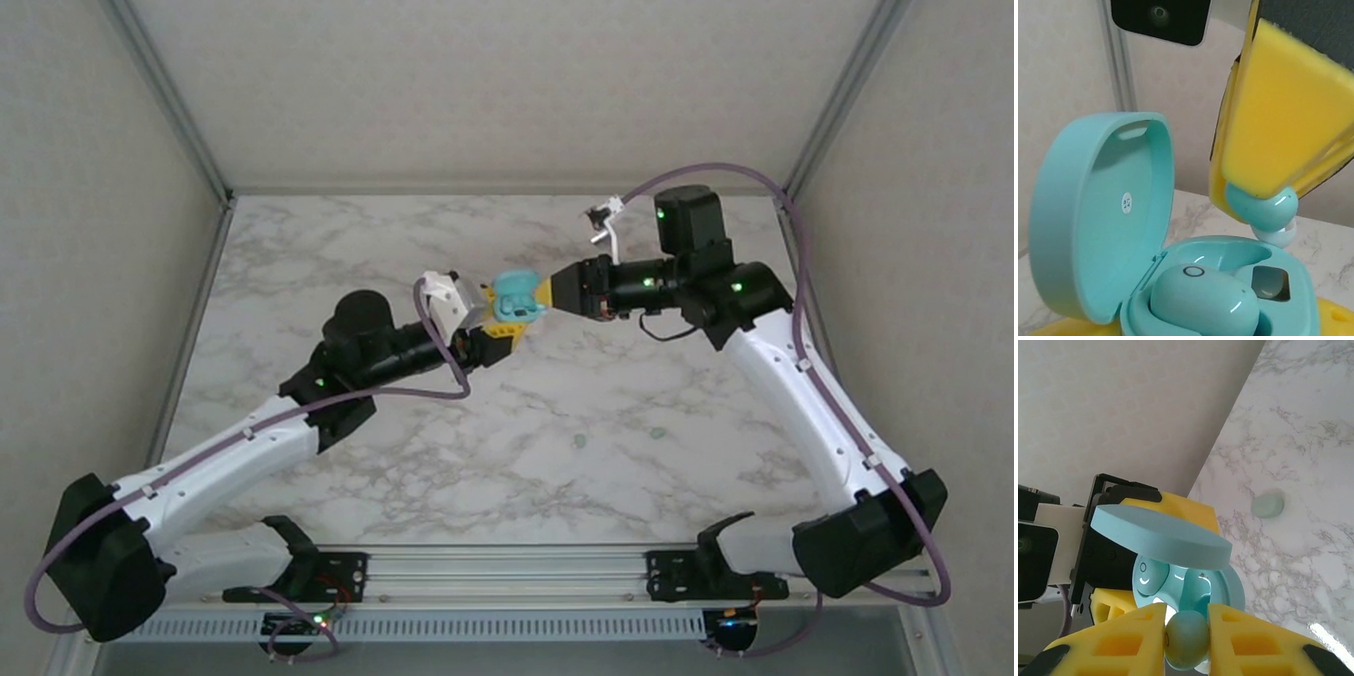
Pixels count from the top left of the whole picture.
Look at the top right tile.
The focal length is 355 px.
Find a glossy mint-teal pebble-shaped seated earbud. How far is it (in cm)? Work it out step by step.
Position in the image: (1202, 308)
Edges: (1156, 279), (1256, 324)
Span in the image = sqrt((1256 - 1156)^2 + (324 - 279)^2) = 110 px
Real span: about 2.0 cm
Depth = focal length * real span / span in the image = 355 * 2.0 / 110 = 6.5 cm
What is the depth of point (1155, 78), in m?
0.761
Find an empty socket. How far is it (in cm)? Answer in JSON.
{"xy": [1269, 282], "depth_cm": 8.0}
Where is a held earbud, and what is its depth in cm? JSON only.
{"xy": [1267, 209], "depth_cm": 9.1}
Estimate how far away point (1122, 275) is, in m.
0.082
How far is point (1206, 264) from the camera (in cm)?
9.9
